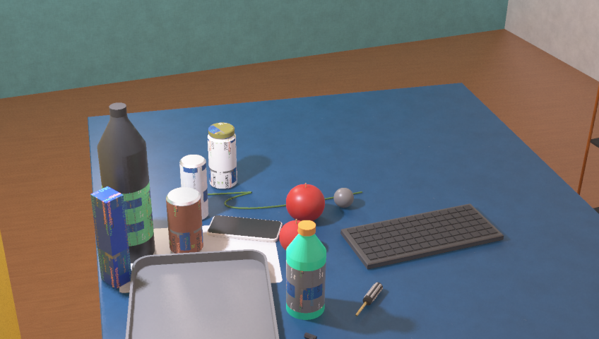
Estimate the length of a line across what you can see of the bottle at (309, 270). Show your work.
True size ≈ 6.6 cm
Endpoints: (286, 270), (325, 270)
Size in the image = 325 − 286 = 39 px
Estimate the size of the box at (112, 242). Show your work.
True size ≈ 19.2 cm
Endpoints: (105, 187), (118, 287)
Size in the image = √((118 − 105)² + (287 − 187)²) = 101 px
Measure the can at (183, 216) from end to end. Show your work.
True size ≈ 12.6 cm
Endpoints: (182, 187), (186, 252)
Size in the image = √((186 − 182)² + (252 − 187)²) = 65 px
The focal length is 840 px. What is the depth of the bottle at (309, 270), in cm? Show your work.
Distance from the camera = focal length × true size ÷ size in the image = 840 × 6.6 ÷ 39 = 142.2 cm
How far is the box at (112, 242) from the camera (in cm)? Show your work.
Distance from the camera = focal length × true size ÷ size in the image = 840 × 19.2 ÷ 101 = 159.7 cm
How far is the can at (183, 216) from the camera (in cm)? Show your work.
Distance from the camera = focal length × true size ÷ size in the image = 840 × 12.6 ÷ 65 = 162.8 cm
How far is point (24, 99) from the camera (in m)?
3.942
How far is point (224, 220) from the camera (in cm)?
172.9
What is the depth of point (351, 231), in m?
1.684
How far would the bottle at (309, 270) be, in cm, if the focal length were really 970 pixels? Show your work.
Distance from the camera = focal length × true size ÷ size in the image = 970 × 6.6 ÷ 39 = 164.2 cm
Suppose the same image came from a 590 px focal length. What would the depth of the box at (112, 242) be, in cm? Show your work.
Distance from the camera = focal length × true size ÷ size in the image = 590 × 19.2 ÷ 101 = 112.2 cm
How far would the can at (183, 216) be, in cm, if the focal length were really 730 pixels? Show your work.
Distance from the camera = focal length × true size ÷ size in the image = 730 × 12.6 ÷ 65 = 141.5 cm
